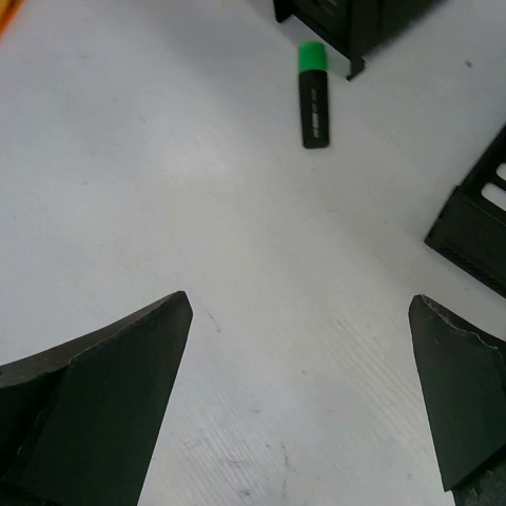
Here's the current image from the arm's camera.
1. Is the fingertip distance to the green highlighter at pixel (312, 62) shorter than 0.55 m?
yes
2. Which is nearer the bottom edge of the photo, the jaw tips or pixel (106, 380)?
pixel (106, 380)
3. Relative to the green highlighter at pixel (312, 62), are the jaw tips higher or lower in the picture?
lower
